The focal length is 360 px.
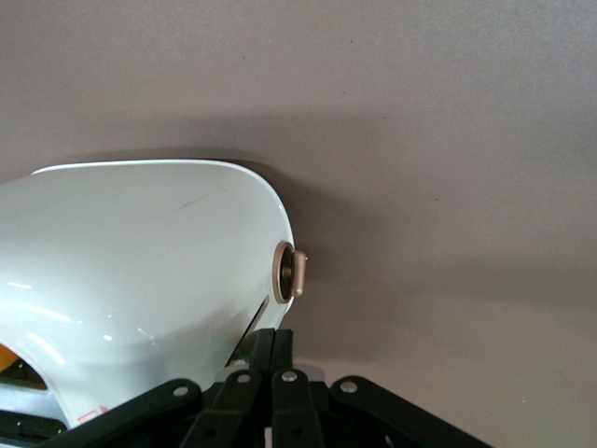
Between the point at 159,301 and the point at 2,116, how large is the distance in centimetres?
26.1

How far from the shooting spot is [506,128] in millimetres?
210

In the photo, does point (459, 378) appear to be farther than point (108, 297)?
Yes

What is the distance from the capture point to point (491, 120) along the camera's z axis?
21.0 centimetres

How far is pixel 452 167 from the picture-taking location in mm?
225

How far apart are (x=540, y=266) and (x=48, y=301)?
0.273 meters

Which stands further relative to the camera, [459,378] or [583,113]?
[459,378]

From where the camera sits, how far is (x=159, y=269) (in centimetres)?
15.5

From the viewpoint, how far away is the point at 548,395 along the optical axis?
10.70 inches

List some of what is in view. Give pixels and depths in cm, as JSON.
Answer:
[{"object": "small round knob", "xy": [293, 273], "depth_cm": 22.9}]

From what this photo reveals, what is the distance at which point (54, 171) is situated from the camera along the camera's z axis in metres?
0.259

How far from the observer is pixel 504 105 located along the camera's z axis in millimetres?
206

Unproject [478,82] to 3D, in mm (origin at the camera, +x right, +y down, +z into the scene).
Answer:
(101, -82, 205)

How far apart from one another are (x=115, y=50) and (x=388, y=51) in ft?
0.603

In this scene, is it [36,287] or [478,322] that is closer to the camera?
[36,287]

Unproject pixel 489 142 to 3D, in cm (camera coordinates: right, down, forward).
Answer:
(11.2, -5.0, 21.5)

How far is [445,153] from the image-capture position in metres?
0.223

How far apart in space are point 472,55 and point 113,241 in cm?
21.1
